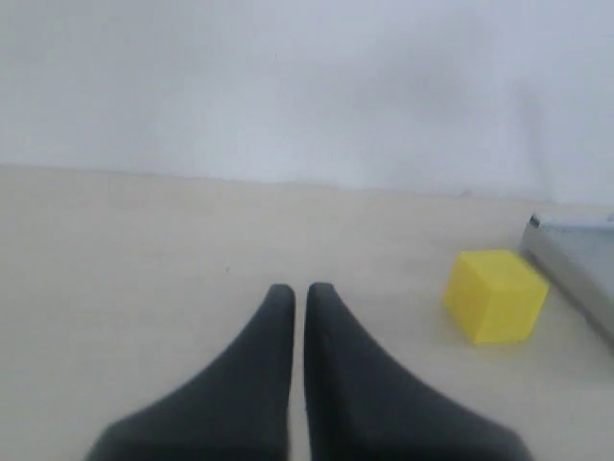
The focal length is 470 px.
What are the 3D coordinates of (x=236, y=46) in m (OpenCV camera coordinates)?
(-0.092, -0.218, 0.636)

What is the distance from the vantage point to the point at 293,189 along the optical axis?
2.333 feet

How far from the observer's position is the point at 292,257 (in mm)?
542

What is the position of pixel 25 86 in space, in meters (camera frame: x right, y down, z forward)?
(-0.376, -0.164, 0.642)

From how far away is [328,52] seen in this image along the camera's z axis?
648 mm

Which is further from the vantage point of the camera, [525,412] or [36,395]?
[525,412]

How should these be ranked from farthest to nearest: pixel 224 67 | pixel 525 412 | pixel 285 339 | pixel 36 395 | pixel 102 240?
1. pixel 224 67
2. pixel 102 240
3. pixel 525 412
4. pixel 36 395
5. pixel 285 339

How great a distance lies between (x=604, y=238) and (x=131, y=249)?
0.566 m

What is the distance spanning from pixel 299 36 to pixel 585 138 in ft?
1.517

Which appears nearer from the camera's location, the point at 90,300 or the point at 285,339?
the point at 285,339

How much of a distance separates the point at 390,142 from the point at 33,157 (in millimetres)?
523

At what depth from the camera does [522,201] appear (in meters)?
0.770

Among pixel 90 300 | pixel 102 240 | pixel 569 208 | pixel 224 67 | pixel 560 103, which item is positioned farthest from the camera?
pixel 569 208

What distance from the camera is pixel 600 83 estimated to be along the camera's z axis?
27.13 inches

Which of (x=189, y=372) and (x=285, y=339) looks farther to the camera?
(x=189, y=372)

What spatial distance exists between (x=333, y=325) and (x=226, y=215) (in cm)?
53.2

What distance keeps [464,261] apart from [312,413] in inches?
15.58

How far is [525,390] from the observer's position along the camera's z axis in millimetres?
403

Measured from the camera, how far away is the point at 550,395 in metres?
0.402

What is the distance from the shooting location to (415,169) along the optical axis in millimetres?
736

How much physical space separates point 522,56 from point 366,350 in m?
0.694

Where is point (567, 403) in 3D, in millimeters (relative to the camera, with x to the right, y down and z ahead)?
(217, 162, 396)

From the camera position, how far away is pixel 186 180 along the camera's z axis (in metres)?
0.700
